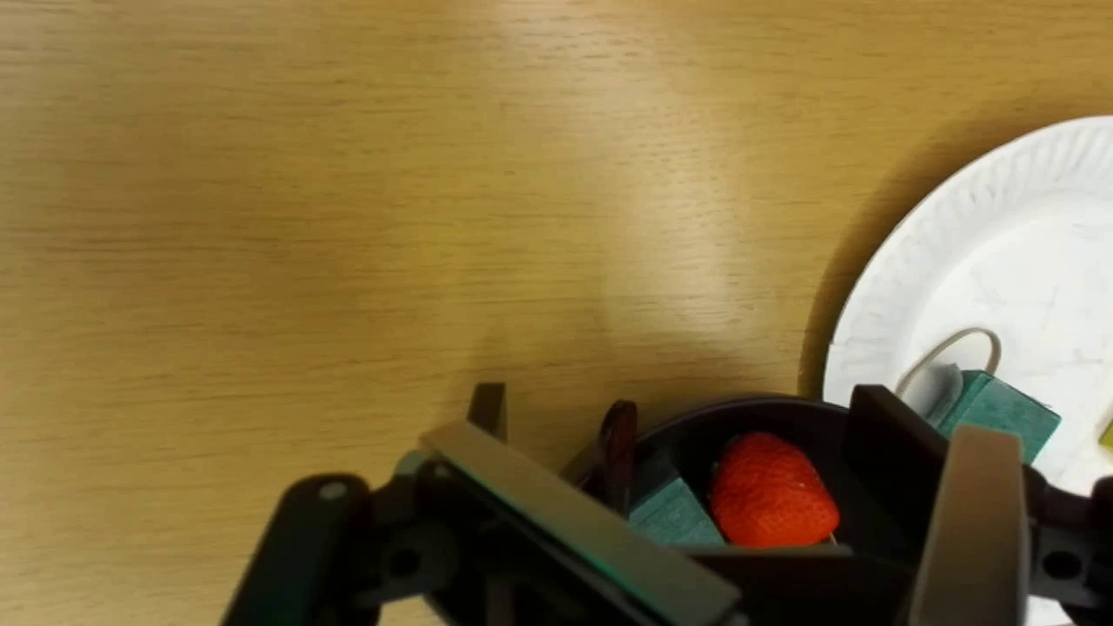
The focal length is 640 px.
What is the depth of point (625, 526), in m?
0.091
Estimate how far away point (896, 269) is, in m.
0.254
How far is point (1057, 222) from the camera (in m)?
0.272
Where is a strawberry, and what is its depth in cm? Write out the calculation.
Pixel: (775, 511)
Endpoints: (718, 524), (814, 469)
Span in pixels = √((814 − 718)² + (524 − 469)²) = 111 px
Actual span ≈ 4.0 cm
Distance from the camera = focal length × actual span / span in pixels = 640 × 4.0 / 111 = 23.1 cm
